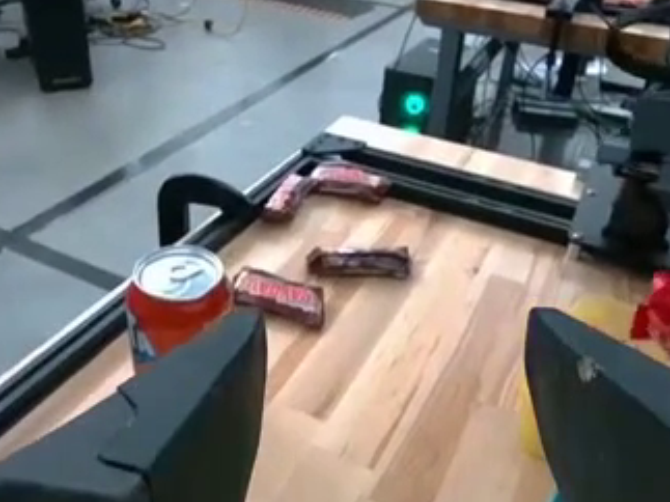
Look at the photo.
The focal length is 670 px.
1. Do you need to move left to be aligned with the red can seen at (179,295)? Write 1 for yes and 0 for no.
1
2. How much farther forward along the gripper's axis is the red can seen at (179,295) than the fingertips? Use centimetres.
26.2 cm
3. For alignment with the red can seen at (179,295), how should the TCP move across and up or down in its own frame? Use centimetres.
left by 10.7 cm, down by 11.9 cm
